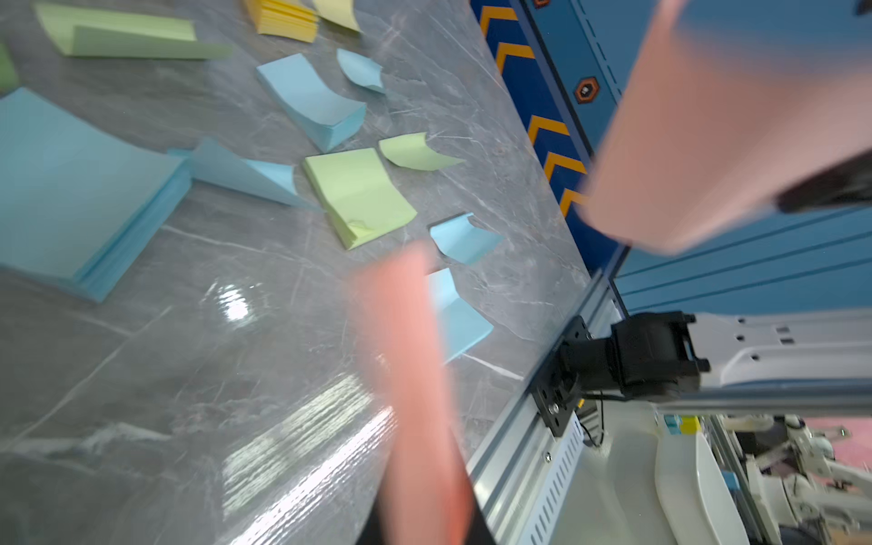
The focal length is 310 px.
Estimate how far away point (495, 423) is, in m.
0.31
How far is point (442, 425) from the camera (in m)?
0.09
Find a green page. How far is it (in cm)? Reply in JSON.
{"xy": [368, 209], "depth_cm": 26.4}
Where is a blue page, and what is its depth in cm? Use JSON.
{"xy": [464, 243], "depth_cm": 35.7}
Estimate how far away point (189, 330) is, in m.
0.17
